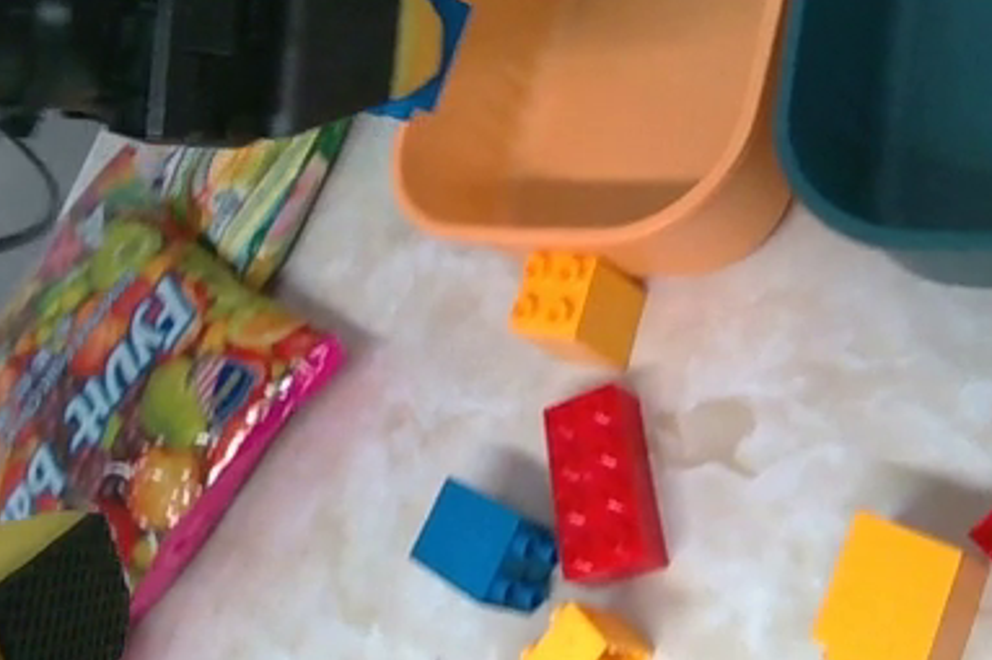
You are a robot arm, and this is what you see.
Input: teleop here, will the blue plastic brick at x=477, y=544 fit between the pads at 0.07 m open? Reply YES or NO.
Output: YES
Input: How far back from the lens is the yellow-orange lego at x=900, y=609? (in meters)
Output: 0.273
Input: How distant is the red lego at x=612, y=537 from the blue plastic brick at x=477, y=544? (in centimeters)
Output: 4.9
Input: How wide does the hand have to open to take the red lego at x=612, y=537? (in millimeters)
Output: 35
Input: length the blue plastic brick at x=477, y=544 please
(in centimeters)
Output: 5.0
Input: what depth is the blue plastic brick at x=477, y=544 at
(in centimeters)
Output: 35.3
